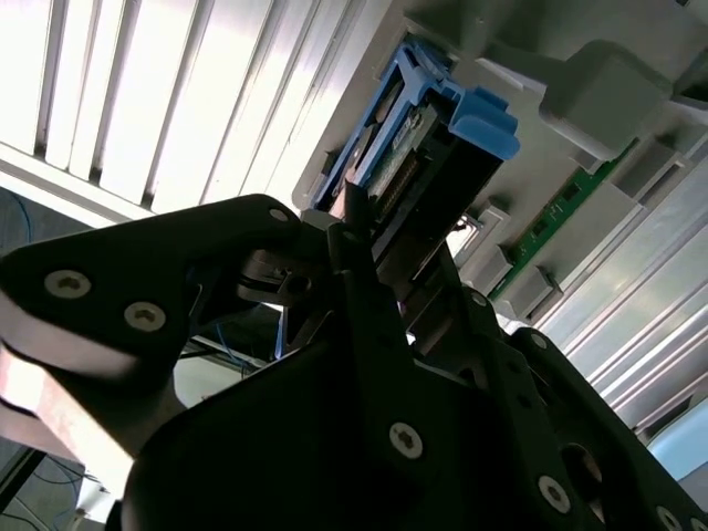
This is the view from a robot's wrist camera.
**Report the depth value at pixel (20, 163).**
Approx. 12.3 in

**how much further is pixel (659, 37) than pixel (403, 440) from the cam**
Approx. 7.1 in

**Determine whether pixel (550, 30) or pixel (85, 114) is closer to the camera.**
Pixel (550, 30)

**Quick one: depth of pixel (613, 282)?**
Approx. 12.9 in

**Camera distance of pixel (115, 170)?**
Approx. 12.3 in

